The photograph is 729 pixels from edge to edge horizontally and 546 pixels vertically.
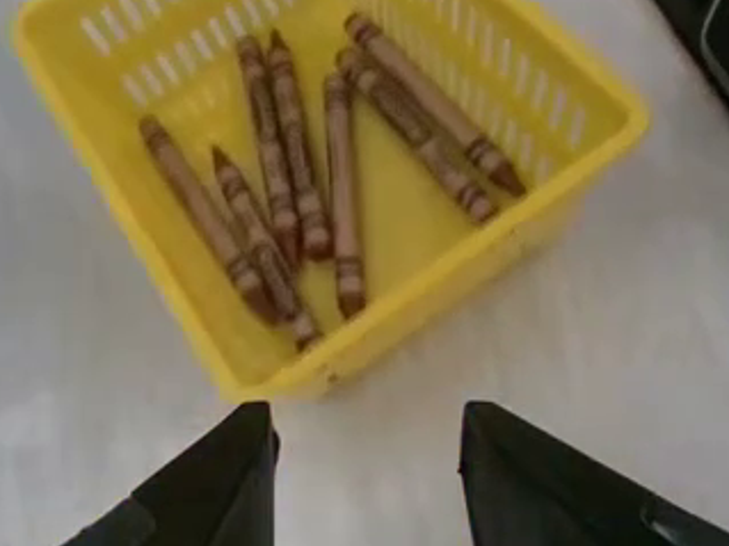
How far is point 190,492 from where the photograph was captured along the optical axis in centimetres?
7.4

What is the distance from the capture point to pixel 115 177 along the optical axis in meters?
0.192

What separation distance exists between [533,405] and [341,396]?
0.053 m

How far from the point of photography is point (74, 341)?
0.235 meters

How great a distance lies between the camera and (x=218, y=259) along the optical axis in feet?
0.751

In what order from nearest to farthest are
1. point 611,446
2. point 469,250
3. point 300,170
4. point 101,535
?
point 101,535, point 469,250, point 611,446, point 300,170

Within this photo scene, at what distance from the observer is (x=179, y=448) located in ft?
0.698

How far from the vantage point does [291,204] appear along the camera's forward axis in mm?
231

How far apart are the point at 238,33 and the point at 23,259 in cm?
11.0

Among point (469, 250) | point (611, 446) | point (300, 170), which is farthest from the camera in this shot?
point (300, 170)

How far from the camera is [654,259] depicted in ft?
0.712

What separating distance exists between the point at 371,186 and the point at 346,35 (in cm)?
6.1

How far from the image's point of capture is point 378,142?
243mm

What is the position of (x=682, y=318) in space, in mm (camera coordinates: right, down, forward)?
(86, 13, 208)

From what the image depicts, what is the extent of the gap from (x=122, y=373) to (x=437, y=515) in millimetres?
106

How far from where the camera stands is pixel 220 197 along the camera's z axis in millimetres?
244

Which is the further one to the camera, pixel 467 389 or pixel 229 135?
pixel 229 135

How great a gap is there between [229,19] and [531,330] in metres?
0.147

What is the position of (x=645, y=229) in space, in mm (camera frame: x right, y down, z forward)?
(80, -12, 222)

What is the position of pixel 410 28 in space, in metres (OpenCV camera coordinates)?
(0.014, -0.077, 0.239)

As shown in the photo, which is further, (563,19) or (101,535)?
(563,19)

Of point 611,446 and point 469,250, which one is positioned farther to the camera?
point 611,446

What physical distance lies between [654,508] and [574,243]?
157 millimetres
